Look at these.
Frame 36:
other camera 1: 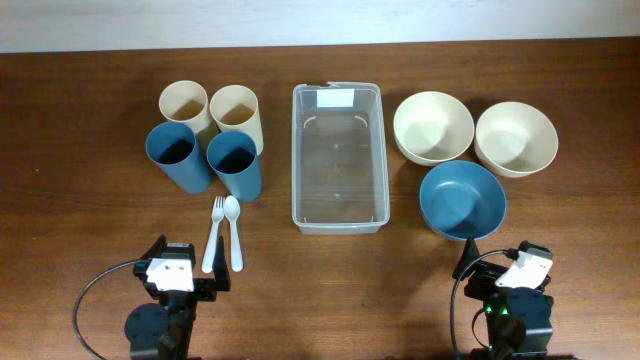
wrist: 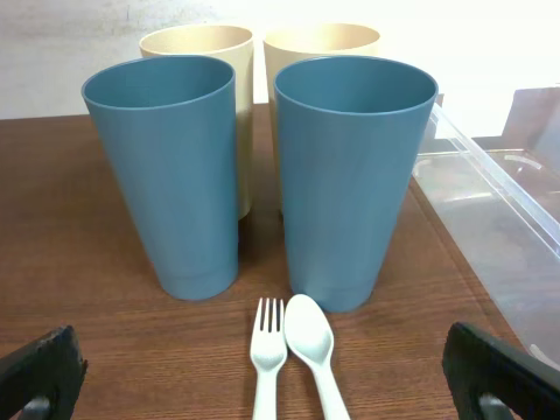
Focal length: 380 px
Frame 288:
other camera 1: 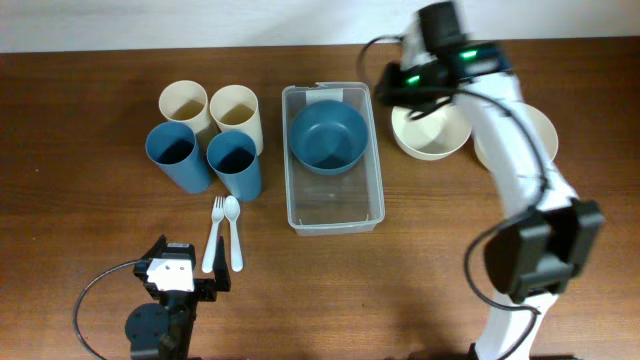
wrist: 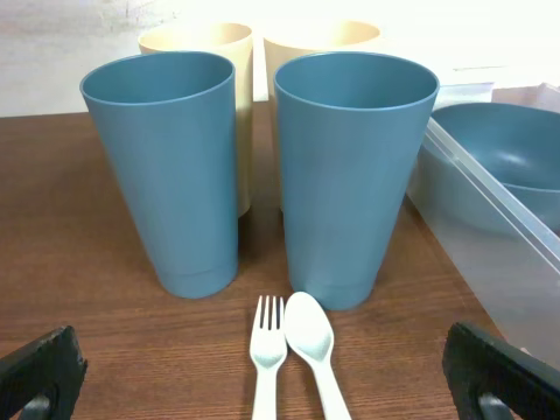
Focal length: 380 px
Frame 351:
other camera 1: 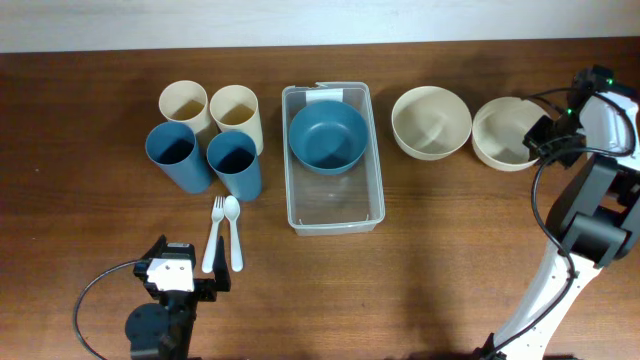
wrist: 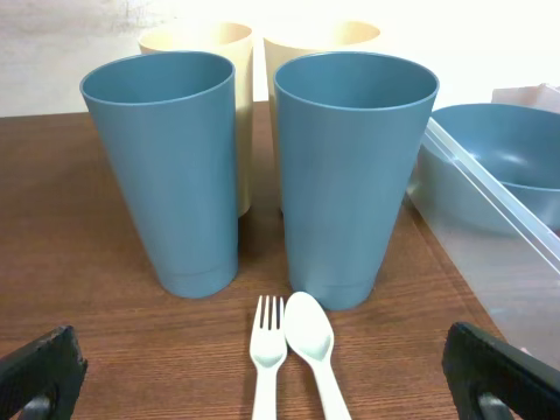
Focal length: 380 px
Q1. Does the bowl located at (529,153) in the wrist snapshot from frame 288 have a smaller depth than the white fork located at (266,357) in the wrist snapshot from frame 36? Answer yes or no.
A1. No

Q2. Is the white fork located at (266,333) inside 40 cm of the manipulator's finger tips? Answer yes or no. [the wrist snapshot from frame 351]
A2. Yes

